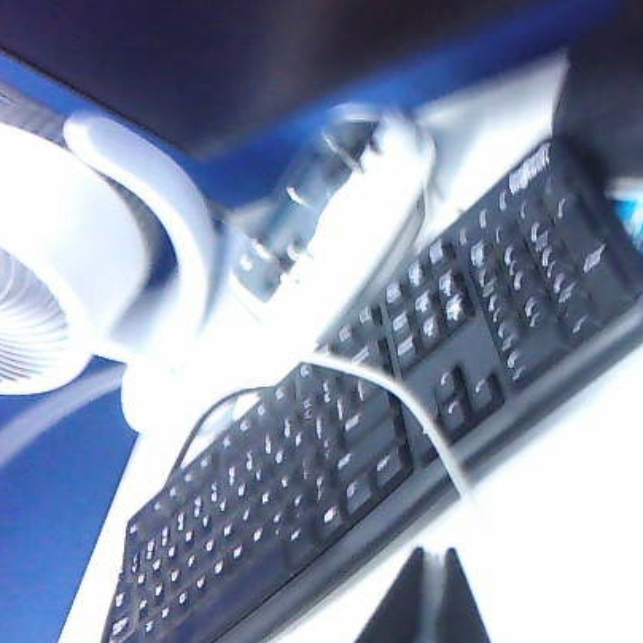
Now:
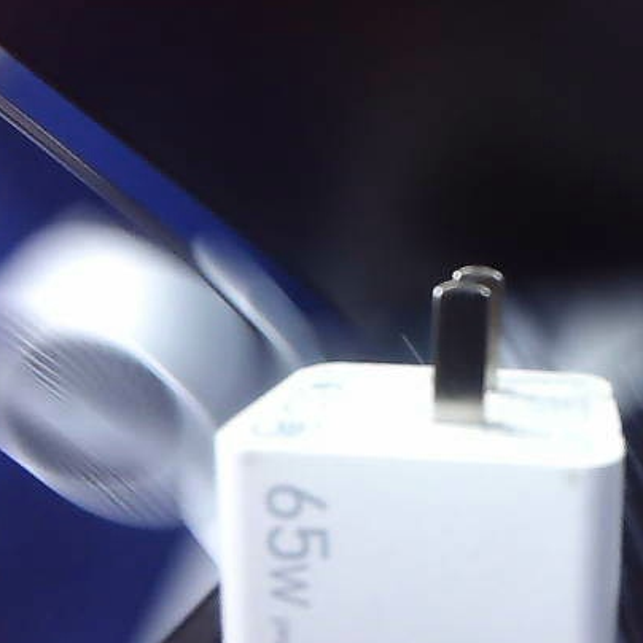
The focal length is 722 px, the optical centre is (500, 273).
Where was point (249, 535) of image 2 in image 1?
moved
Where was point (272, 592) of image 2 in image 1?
moved
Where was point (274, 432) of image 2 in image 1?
moved
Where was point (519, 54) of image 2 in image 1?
out of view
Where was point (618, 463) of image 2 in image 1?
moved
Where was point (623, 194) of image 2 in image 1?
out of view
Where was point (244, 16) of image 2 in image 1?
out of view
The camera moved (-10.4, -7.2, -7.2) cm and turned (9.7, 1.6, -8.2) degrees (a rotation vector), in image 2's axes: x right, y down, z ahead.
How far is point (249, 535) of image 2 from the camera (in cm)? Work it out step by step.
Same point in image 1: it moved, so can't triangulate
Depth ≈ 8.0 cm
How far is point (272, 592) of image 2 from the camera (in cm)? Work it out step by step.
Same point in image 1: it moved, so can't triangulate
Depth ≈ 8.0 cm
